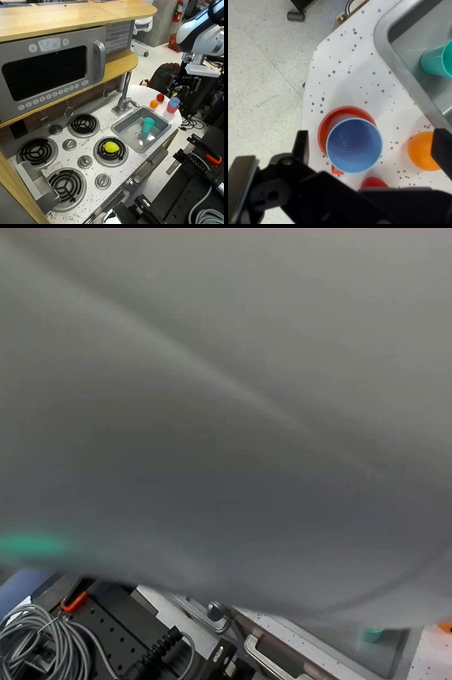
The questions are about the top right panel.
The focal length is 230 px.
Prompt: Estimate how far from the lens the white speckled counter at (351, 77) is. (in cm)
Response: About 25.8 centimeters.

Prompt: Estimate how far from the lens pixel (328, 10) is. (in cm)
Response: About 76.2 centimeters.

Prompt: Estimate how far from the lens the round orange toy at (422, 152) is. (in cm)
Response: About 24.3 centimeters.

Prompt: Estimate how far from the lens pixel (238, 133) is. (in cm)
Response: About 79.7 centimeters.

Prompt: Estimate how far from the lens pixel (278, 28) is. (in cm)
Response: About 75.8 centimeters.

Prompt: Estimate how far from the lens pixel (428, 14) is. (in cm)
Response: About 32.0 centimeters.

